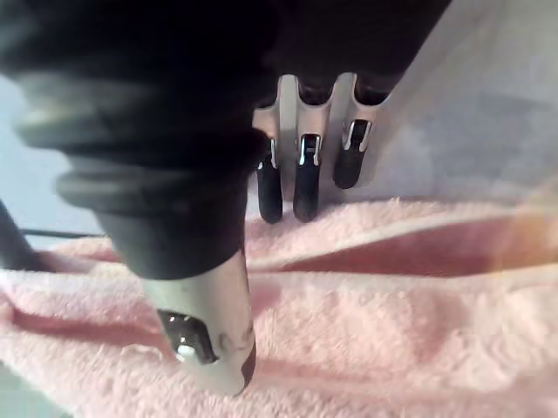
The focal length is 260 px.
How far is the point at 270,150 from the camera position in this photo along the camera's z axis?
0.435 ft

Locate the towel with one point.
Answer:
[392,331]

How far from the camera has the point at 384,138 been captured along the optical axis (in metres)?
0.130

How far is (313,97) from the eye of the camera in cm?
10.5

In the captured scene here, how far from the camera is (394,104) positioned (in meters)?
0.122

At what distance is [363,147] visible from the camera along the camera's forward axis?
4.88 inches

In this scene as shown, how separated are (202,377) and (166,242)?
5.2 centimetres

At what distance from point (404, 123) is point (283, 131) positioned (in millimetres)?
58

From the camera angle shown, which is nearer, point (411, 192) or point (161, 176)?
point (161, 176)

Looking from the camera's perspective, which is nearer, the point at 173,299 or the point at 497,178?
the point at 173,299

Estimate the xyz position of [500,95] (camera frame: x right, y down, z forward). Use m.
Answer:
(0.102, -0.055, 0.115)

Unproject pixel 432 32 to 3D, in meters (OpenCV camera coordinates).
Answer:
(0.067, -0.078, 0.108)

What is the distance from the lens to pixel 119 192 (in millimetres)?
47

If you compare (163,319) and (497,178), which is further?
(497,178)

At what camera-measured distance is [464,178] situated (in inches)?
5.24

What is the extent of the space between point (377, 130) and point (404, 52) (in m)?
0.070

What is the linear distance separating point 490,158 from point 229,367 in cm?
14.9

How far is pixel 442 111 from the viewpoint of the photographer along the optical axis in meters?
0.121
